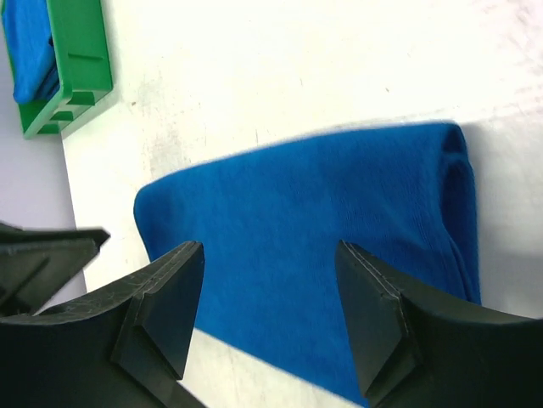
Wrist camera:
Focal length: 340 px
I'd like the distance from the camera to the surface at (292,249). Estimated at 198 mm.
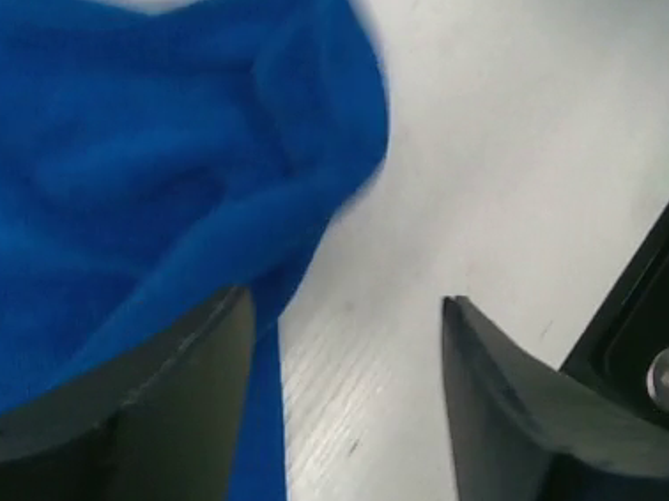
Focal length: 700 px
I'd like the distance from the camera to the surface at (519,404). Estimated at 85 mm.
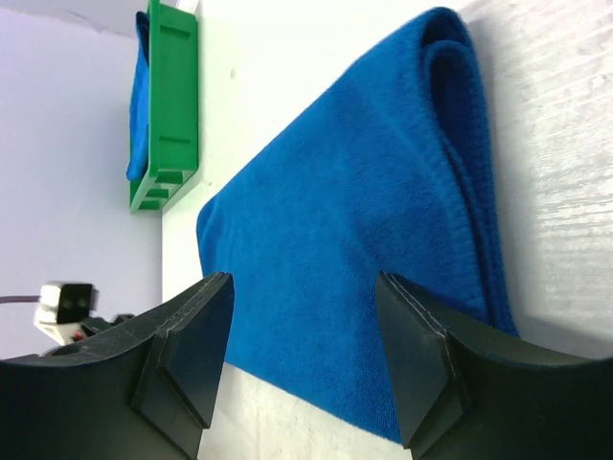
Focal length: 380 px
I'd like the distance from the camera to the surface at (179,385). Estimated at 88 mm.
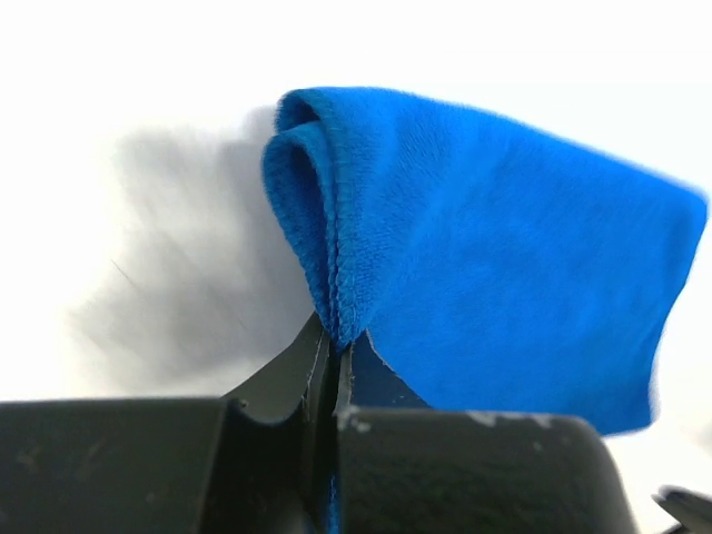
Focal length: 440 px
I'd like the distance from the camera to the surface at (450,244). Estimated at 188 mm.
